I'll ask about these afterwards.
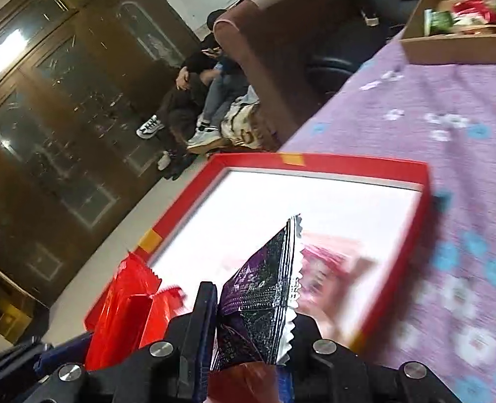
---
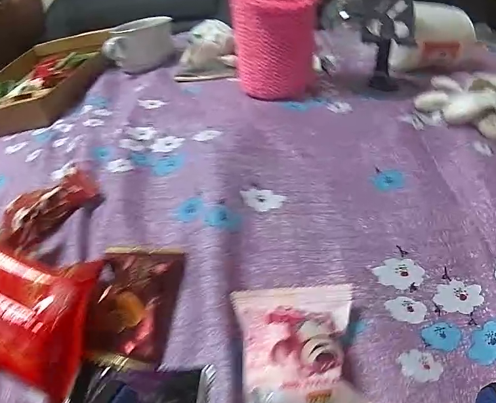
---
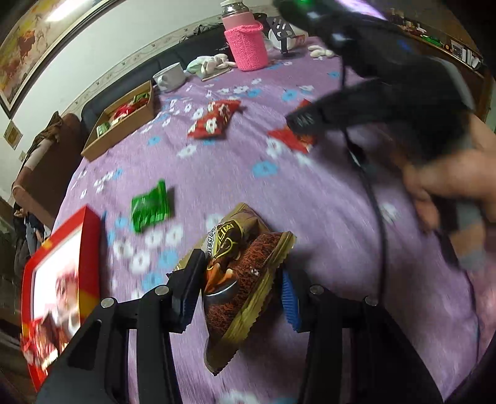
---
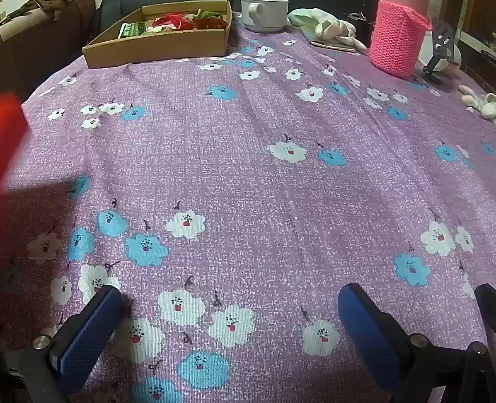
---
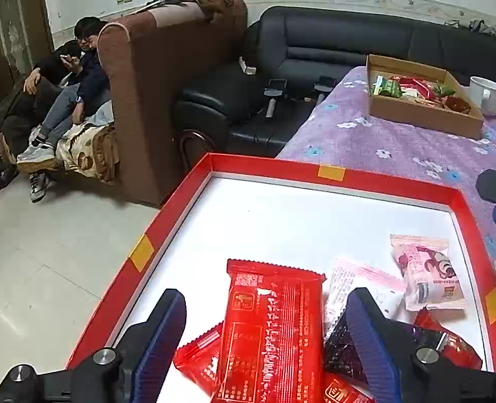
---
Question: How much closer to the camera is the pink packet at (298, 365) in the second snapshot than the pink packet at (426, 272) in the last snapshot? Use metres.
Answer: 0.05 metres

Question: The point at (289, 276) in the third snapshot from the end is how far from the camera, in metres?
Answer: 0.08 metres

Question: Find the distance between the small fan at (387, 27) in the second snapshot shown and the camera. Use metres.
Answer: 0.39 metres

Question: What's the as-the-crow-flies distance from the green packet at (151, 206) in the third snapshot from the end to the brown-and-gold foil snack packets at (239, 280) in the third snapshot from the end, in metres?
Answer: 0.14 metres

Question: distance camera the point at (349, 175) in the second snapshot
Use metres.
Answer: 0.28 metres

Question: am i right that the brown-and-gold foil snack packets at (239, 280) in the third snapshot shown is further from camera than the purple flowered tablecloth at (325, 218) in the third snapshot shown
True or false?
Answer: false

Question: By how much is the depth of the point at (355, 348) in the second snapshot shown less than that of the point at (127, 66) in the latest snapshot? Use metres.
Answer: 0.92 metres

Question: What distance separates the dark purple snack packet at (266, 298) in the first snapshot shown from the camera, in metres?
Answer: 0.09 metres

